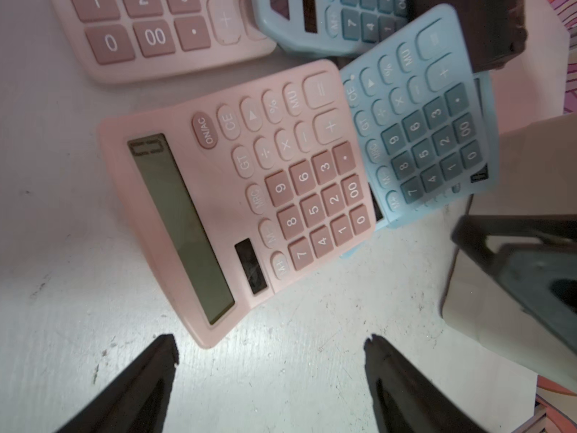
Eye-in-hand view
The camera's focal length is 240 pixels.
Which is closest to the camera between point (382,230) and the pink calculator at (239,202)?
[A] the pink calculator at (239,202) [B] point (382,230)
A
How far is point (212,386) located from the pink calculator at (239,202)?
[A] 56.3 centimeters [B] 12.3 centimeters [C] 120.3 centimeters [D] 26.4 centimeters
B
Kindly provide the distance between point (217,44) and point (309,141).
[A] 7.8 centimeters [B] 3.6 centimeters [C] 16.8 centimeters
A
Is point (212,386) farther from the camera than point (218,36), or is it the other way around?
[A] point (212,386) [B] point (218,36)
A
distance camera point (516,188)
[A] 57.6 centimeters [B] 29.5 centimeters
B
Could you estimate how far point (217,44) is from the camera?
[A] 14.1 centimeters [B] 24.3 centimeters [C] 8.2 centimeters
A
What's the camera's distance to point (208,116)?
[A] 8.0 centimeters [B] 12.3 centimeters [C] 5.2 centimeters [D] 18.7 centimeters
B
